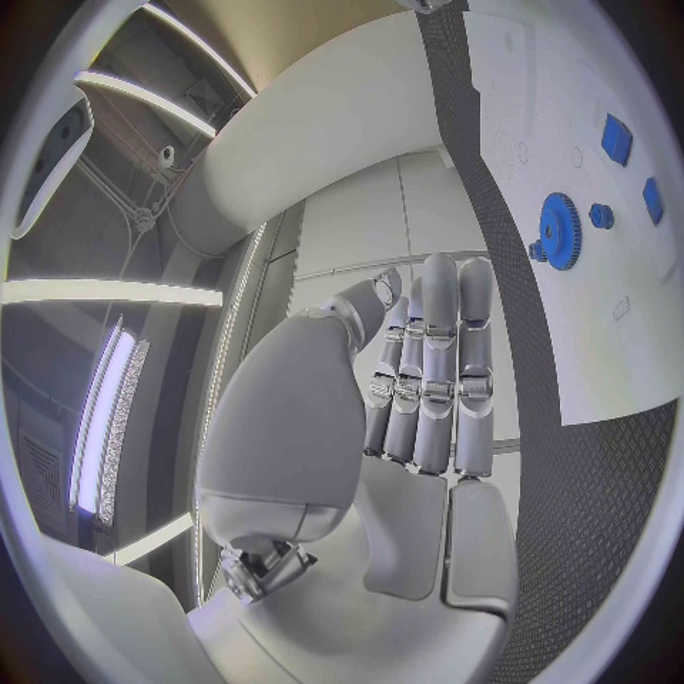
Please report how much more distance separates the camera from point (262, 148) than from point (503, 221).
0.64 metres
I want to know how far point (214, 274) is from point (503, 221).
2.05 metres
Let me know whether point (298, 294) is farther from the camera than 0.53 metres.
Yes
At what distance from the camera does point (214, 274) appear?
1.57 metres
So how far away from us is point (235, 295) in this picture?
1.31 metres
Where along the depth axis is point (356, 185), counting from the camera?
1.35 metres
